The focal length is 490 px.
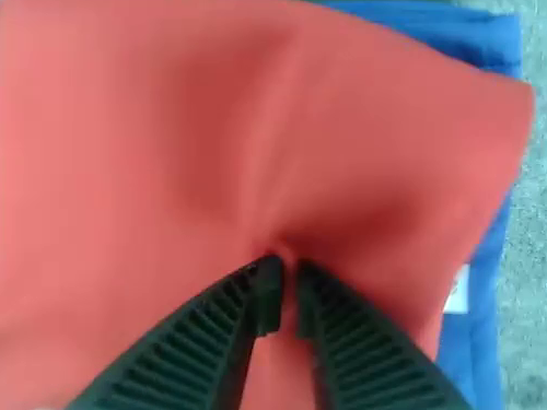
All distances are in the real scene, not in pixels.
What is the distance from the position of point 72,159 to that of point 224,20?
6.1 centimetres

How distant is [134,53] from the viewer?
0.150 metres

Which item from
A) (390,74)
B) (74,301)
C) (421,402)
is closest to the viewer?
(421,402)

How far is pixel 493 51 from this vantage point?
144mm

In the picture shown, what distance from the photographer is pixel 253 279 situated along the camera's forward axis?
12.5cm

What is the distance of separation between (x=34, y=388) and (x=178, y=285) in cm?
5.9

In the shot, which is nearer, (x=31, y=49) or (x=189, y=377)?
(x=189, y=377)

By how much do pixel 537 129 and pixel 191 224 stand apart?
4.85 inches

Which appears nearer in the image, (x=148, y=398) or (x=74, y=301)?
(x=148, y=398)

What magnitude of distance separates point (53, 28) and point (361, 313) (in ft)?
0.401

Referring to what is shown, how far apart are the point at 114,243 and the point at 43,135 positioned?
38 mm

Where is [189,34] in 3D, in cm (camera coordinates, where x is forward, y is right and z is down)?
(14.4, -2.4, -4.9)

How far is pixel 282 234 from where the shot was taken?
0.137 m

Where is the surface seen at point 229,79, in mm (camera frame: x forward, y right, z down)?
(141, -13, -36)

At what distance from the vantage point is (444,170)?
0.131 meters

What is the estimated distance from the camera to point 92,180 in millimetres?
151

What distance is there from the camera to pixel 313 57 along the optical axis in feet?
0.432

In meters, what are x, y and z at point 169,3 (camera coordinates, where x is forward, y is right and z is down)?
(0.143, -0.030, -0.058)

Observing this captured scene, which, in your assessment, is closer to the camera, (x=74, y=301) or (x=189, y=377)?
(x=189, y=377)

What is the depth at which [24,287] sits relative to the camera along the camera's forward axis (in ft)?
0.526

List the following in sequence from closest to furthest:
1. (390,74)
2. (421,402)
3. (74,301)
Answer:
(421,402) → (390,74) → (74,301)

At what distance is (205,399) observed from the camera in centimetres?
8.7

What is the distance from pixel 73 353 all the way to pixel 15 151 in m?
0.065
